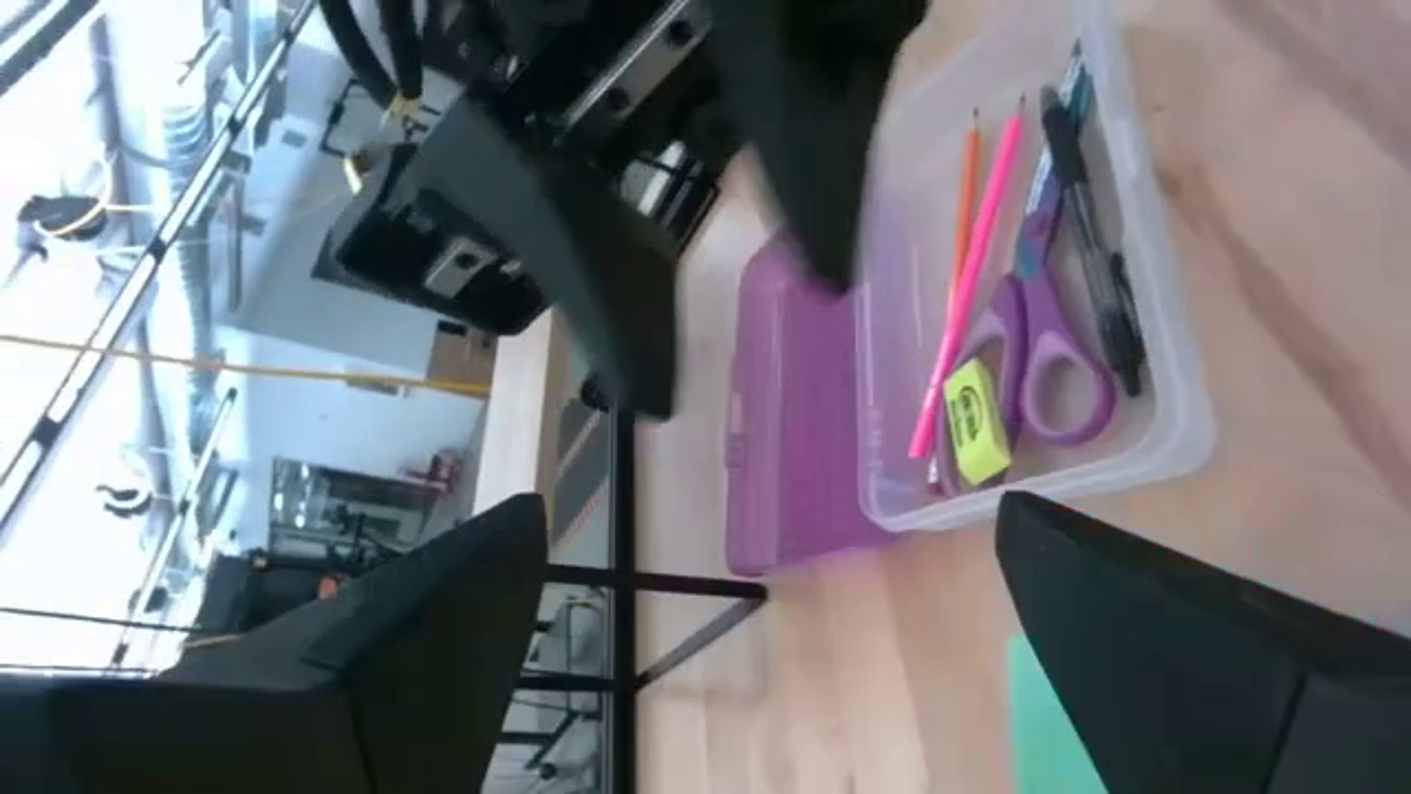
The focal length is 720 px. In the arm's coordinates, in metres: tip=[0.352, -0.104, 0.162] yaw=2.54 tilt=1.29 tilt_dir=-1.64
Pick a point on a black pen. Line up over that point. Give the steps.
Black pen: pixel (1105, 267)
Spot straight below the gripper: (1339, 674)
Gap right in the picture ≈ -0.005 m
Gap up in the picture ≈ 0.143 m
Picture right, in the arm's axes = (cos(yaw), sin(yaw)) = (cos(2.54), sin(2.54)) = (-0.824, 0.566)
Picture up, in the arm's axes = (-sin(yaw), cos(yaw)) = (-0.566, -0.824)
Move = gap right × picture right + gap up × picture up = -0.005 × (-0.824, 0.566) + 0.143 × (-0.566, -0.824) = (-0.077, -0.121) m
New position = tip + move = (0.352, -0.104) + (-0.077, -0.121) = (0.275, -0.225) m
Length of the move = √((-0.077)² + (-0.121)²) = 0.143 m
Lined up before the move (within 0.02 m)? 0.143 ≥ 0.02, so no
